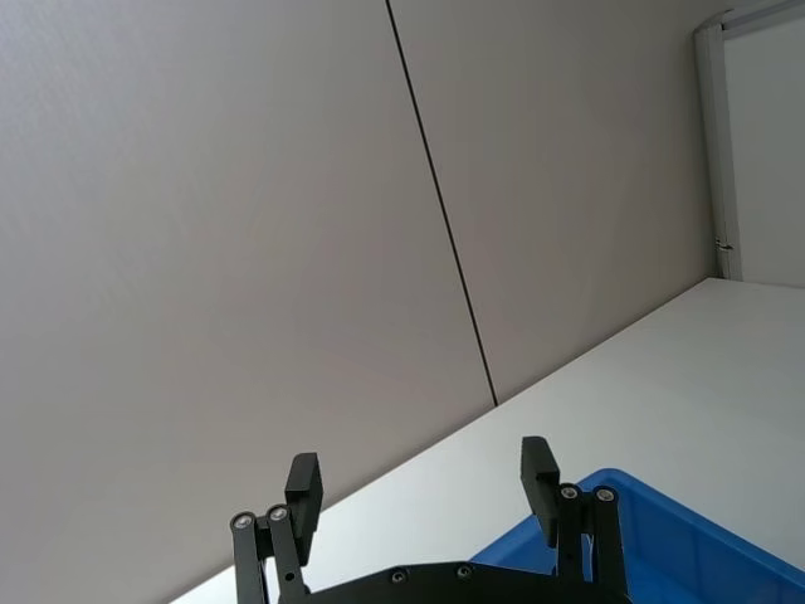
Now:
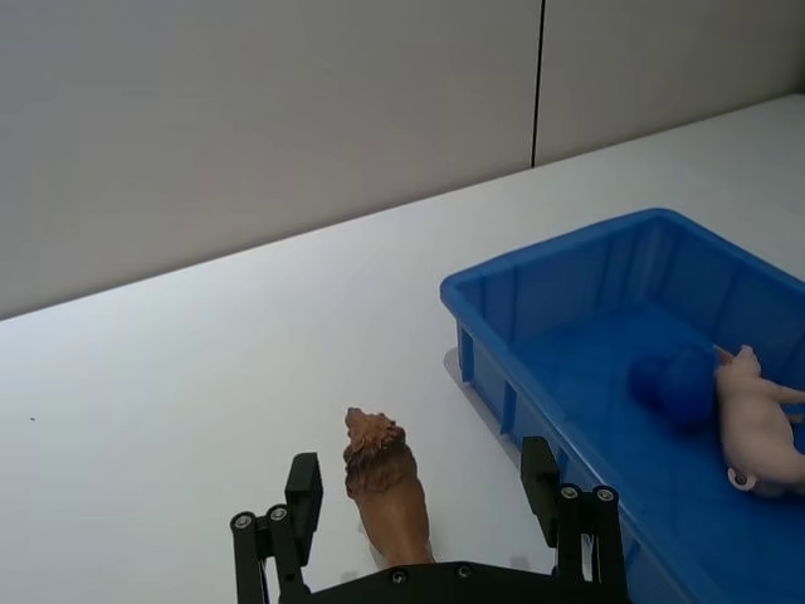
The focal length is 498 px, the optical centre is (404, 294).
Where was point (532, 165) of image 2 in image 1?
[496, 403]
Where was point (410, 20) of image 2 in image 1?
[352, 327]
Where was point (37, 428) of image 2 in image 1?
out of view
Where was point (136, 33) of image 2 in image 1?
[115, 409]
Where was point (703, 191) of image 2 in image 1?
[655, 404]
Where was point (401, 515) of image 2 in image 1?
out of view
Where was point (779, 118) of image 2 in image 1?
[701, 306]
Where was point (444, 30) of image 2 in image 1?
[383, 325]
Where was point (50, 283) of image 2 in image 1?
out of view
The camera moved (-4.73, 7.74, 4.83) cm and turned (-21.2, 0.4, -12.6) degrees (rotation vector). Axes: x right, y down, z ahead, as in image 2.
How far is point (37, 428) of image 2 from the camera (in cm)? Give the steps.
In image 1: out of view, so can't triangulate
Estimated depth ≈ 31.4 cm
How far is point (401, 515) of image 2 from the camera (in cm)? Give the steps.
In image 1: out of view, so can't triangulate
Estimated depth ≈ 20.2 cm
